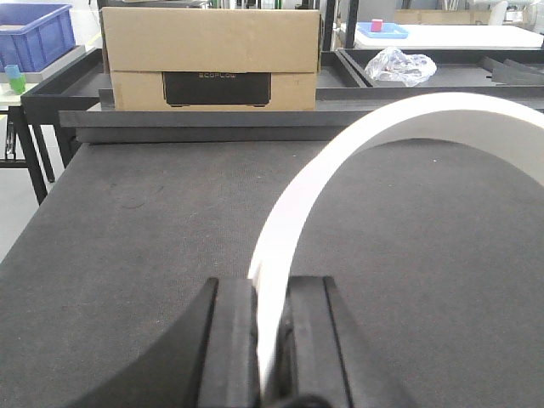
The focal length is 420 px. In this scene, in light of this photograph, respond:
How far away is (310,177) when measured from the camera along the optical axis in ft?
0.394

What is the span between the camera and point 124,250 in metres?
0.625

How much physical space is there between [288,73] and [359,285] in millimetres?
558

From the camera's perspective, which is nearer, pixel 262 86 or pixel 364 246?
pixel 364 246

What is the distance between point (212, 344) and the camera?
0.263 feet

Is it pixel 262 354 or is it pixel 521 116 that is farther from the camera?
pixel 521 116

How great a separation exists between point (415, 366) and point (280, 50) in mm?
706

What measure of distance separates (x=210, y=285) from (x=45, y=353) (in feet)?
1.522

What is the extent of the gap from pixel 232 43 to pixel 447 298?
0.669m

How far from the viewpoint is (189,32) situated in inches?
35.71

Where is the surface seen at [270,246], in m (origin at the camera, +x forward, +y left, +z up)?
(0.107, -0.002, -0.015)

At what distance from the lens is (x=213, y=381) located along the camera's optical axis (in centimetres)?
7.2

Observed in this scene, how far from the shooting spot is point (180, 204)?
74.9 cm

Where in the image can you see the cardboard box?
[210, 38]

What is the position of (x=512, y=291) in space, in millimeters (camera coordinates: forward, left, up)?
(554, -330, -138)

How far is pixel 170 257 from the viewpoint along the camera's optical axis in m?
0.621

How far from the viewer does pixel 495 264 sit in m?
0.602

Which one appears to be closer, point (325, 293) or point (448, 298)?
point (325, 293)
